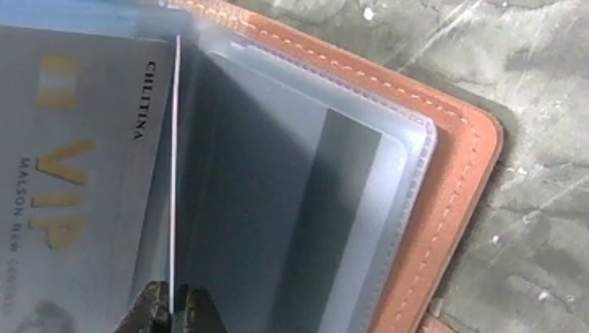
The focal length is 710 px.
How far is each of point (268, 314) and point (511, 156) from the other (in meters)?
0.063

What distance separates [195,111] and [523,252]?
0.077 meters

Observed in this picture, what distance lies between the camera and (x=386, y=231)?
0.450 feet

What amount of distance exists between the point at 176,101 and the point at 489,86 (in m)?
0.069

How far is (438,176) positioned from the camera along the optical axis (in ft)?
0.437

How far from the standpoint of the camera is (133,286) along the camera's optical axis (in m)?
0.183

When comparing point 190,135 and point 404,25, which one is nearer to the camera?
point 404,25

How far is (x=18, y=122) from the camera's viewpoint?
14.0 centimetres

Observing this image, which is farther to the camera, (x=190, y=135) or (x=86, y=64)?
(x=190, y=135)

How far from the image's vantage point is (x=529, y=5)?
0.124 m

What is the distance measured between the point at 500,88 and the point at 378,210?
3.0cm

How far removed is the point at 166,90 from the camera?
162mm

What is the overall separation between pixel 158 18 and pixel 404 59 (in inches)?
2.15

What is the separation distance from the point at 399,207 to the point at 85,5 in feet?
0.244

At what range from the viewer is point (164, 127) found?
16.6cm

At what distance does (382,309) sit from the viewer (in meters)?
0.142

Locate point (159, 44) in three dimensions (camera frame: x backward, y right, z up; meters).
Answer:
(-0.155, -0.030, 0.027)

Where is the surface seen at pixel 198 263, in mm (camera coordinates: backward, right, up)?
(-170, -24, -24)

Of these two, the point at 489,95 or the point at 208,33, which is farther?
the point at 208,33

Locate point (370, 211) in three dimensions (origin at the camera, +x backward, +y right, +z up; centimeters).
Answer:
(-13.8, 1.4, -0.9)

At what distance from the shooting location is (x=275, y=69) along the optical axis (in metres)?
0.148
